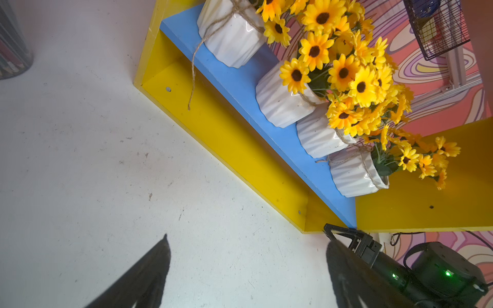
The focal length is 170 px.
1. Q: in the tool frame, how should the end effector translate to align with the blue board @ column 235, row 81?
Left: 1.8 cm and up: 5.9 cm
2. Is the white ribbed sunflower pot @ column 357, row 179 less than 20 cm from where the fingers end?
No
3. How far do I need to slide sideways to line up with the dangling twine @ column 238, row 10?
Left: 0.9 cm
4. In gripper-forward terms, how far away is the blue board from the tips?
21.3 cm
5. Relative to the claw's center line in the wrist camera, how far up or down is the dangling twine @ column 238, row 10?
Up: 13.2 cm
6. what is distance of the dangling twine @ column 238, row 10 to the camera
18.6 cm
